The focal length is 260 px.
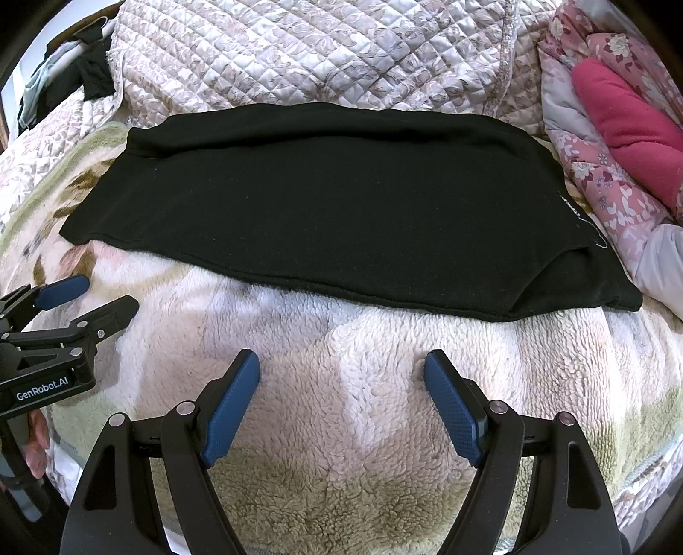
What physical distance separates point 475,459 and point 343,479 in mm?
53

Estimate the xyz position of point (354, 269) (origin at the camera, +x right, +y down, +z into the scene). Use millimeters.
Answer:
(8, -9, 134)

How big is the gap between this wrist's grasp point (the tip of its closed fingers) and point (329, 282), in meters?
0.039

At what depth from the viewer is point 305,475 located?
8.4 centimetres

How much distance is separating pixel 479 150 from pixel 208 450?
29.0 cm

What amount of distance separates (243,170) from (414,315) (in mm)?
189

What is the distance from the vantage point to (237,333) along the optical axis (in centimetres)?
12.2

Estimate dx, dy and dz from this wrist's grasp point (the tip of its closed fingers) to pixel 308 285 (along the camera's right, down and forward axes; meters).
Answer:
(-0.017, -0.037, 0.002)

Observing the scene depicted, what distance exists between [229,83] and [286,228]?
1.294 feet

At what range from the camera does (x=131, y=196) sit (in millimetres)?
201

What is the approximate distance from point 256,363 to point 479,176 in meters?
0.208

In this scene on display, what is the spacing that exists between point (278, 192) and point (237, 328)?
0.106 meters

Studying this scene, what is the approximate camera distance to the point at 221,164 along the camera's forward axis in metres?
0.221

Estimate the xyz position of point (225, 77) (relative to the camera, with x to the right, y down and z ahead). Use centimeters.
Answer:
(-19.8, -36.4, 31.7)

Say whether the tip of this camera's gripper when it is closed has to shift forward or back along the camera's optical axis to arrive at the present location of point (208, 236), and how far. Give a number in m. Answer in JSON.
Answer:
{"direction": "forward", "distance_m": 0.026}

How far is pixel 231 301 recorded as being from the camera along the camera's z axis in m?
0.134

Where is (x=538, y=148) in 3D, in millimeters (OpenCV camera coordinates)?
(242, -168, 217)

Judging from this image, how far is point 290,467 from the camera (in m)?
0.086

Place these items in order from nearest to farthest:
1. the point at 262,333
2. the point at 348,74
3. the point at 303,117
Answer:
the point at 262,333 → the point at 303,117 → the point at 348,74

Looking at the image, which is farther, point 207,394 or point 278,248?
point 278,248

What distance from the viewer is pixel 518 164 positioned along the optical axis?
192mm

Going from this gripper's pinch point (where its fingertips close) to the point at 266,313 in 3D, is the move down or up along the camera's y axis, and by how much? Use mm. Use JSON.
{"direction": "up", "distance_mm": 23}

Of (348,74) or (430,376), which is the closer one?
(430,376)

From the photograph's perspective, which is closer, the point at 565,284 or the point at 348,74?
the point at 565,284

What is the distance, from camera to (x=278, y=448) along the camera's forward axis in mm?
91

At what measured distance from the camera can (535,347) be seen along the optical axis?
0.111 m

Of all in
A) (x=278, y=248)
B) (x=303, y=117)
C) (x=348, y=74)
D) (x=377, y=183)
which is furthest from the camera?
(x=348, y=74)
